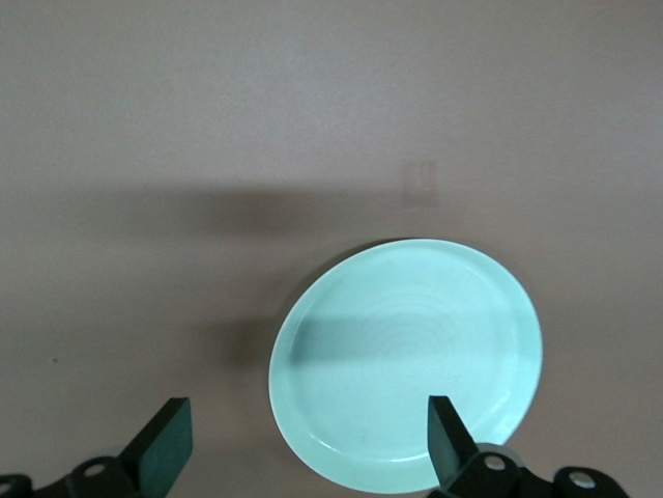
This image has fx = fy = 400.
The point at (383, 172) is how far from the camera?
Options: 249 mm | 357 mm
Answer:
249 mm
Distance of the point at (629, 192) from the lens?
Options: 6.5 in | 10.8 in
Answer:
10.8 in
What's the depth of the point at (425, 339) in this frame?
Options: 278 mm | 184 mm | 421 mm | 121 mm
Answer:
278 mm
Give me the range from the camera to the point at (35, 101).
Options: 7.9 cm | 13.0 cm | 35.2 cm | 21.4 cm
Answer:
21.4 cm
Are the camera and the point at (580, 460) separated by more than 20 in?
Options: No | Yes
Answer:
No
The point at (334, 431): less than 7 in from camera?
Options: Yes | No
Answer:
No
